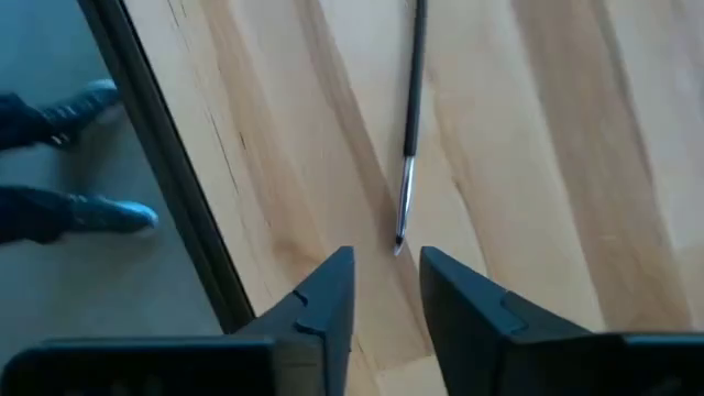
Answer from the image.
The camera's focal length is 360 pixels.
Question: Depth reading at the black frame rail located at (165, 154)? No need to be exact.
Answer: 20 centimeters

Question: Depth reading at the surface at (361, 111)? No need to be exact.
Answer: 19 centimeters

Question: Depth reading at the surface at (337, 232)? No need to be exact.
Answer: 20 centimeters

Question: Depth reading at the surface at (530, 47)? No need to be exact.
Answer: 18 centimeters

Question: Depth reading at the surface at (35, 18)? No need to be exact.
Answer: 73 centimeters

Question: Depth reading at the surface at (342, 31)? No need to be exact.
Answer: 18 centimeters

